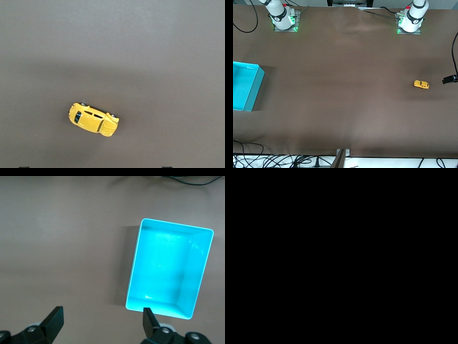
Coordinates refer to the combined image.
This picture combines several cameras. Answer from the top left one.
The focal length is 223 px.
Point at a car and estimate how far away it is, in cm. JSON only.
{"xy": [94, 119], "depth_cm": 44.8}
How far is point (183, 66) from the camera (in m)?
0.462
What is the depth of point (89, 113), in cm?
45.3
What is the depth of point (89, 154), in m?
0.506
